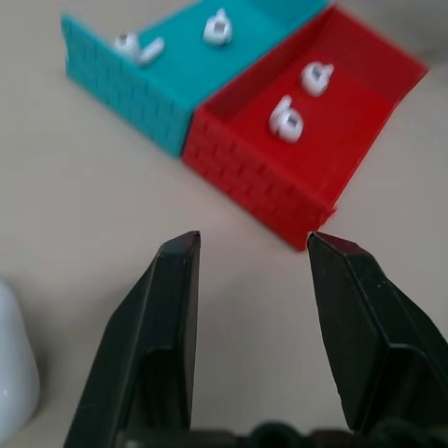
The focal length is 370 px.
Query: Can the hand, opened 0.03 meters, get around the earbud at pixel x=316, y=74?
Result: yes
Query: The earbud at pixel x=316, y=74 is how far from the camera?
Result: Estimated at 23.0 centimeters.
